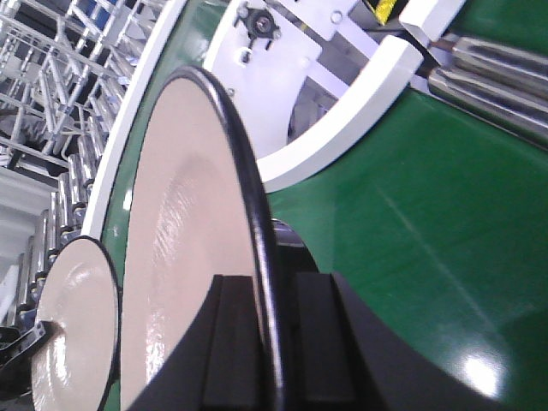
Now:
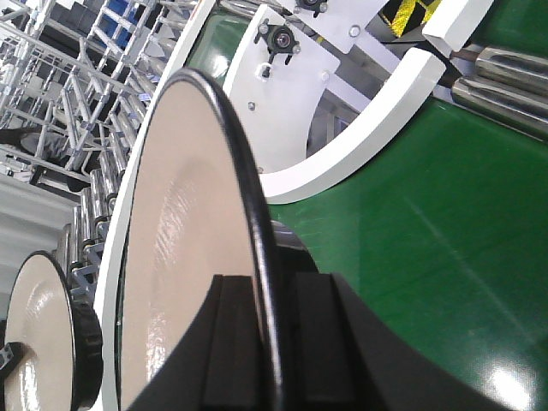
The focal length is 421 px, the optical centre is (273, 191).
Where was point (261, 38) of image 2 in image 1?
[241, 22]
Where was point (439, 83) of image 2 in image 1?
[417, 73]
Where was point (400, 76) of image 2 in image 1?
[377, 65]
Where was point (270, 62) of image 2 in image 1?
[249, 47]
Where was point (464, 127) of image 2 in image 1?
[440, 119]
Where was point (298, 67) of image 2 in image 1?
[278, 53]
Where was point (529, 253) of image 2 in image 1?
[499, 248]
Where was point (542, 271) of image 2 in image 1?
[511, 266]
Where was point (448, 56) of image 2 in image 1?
[426, 45]
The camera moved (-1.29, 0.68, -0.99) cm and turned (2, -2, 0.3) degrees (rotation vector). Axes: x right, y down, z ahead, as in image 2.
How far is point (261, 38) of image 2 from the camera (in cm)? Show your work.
Match in image 1: (241, 22)
Lens distortion: small
Without the rotation = (241, 22) rotated by (-2, 2, -0.3) degrees = (255, 39)
Disparity in x = 255 − 261 = -6 px, too small to triangulate
Depth ≈ 90.8 cm
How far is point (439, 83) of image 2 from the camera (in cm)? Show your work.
Match in image 1: (417, 73)
Lens distortion: small
Without the rotation = (417, 73) rotated by (-2, 2, -0.3) degrees = (432, 87)
Disparity in x = 432 − 439 = -7 px, too small to triangulate
Depth ≈ 47.6 cm
